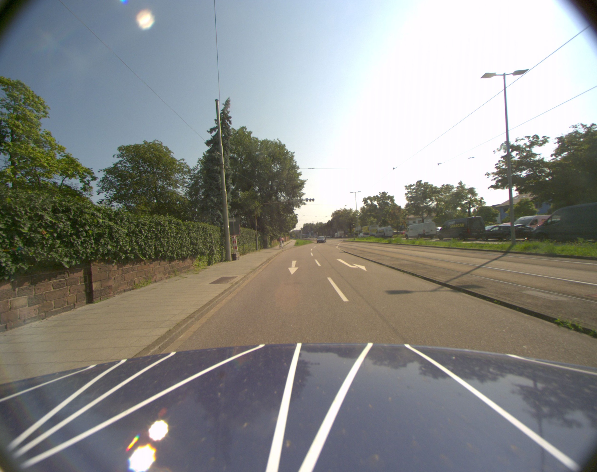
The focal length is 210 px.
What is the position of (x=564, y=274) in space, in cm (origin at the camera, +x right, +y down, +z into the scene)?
(778, 106, 616)

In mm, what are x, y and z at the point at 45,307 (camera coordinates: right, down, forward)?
(-5200, 1404, 4280)

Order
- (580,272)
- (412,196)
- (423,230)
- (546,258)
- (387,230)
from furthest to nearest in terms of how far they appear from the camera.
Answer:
(387,230) → (412,196) → (423,230) → (546,258) → (580,272)

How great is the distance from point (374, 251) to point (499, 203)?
70.2m

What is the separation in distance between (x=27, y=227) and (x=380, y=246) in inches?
859

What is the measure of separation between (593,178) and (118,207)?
124 ft

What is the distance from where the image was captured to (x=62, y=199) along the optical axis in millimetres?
17443

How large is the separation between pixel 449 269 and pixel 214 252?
1139cm

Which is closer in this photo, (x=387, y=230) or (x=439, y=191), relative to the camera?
(x=439, y=191)

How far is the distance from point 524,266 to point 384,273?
4828mm

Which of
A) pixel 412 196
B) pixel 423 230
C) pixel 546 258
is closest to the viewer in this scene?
pixel 546 258

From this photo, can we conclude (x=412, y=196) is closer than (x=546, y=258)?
No

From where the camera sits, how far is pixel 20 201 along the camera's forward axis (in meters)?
3.89

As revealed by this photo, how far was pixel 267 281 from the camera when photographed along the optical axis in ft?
26.1

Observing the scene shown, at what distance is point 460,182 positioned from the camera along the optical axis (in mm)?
26923

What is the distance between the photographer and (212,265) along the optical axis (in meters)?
12.0

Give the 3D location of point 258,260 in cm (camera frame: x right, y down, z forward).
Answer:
(-287, 155, 1465)

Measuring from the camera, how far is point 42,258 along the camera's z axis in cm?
404

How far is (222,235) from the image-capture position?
13.6 meters

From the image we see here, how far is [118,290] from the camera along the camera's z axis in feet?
19.6

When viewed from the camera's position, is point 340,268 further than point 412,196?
No

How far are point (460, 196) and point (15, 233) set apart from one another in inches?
1360

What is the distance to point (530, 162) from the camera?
18918 mm
